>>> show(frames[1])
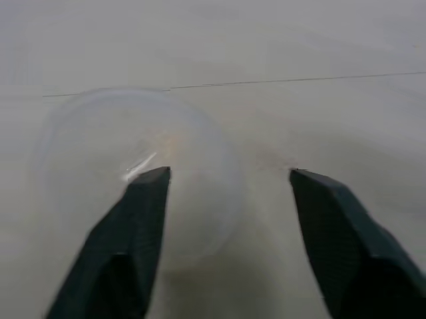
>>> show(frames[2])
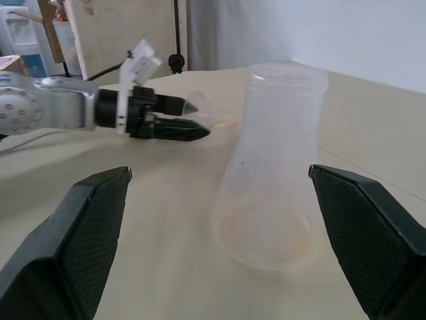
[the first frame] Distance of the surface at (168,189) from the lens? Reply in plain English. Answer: That's 9cm.
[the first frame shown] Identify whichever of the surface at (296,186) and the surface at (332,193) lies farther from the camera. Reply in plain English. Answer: The surface at (296,186), by depth.
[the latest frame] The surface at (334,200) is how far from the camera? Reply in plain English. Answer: 8cm from the camera.
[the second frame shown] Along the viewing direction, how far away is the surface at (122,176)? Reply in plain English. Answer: Maybe 9cm.
